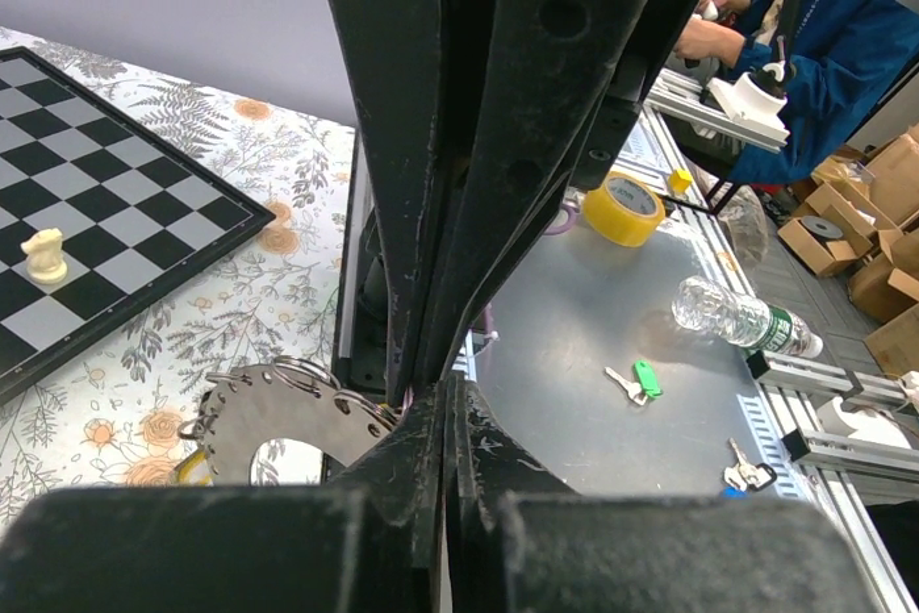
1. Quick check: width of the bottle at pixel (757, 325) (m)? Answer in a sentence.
The bottle at pixel (757, 325) has a width of 0.063 meters.
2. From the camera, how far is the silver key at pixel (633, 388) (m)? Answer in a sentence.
The silver key at pixel (633, 388) has a depth from the camera of 0.599 meters.
